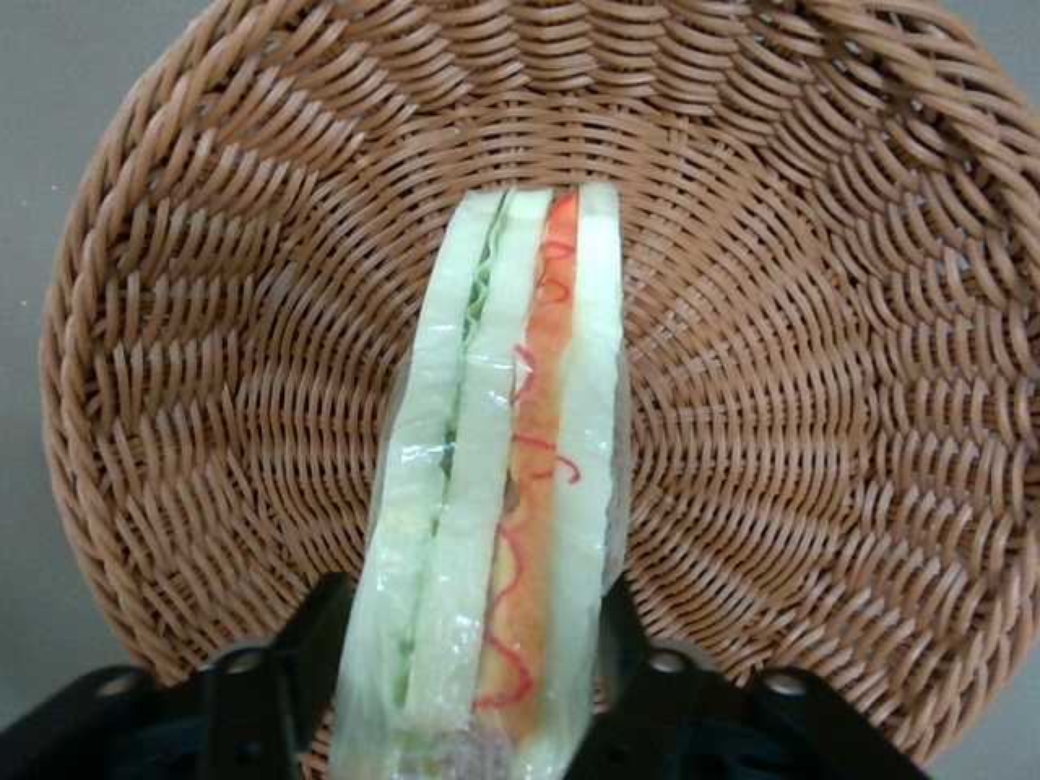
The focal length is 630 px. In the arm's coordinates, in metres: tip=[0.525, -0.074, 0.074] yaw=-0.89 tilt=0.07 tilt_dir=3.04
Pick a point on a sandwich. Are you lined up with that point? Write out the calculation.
Sandwich: at (506, 489)
Spot straight below the gripper: (477, 600)
Error right in the picture ≈ 0.010 m
Error up in the picture ≈ 0.039 m
Picture right, in the arm's axes = (cos(yaw), sin(yaw)) = (cos(-0.89), sin(-0.89)) = (0.629, -0.777)
Picture up, in the arm's axes = (-sin(yaw), cos(yaw)) = (0.777, 0.629)
Move = error right · picture right + error up · picture up = 0.010 · (0.629, -0.777) + 0.039 · (0.777, 0.629) = (0.037, 0.017) m
Target = tip + move = (0.525, -0.074) + (0.037, 0.017) = (0.562, -0.057) m
Distance to move = √(0.037² + 0.017²) = 0.041 m
Lined up (within 0.02 m)? 0.041 ≥ 0.02, so no
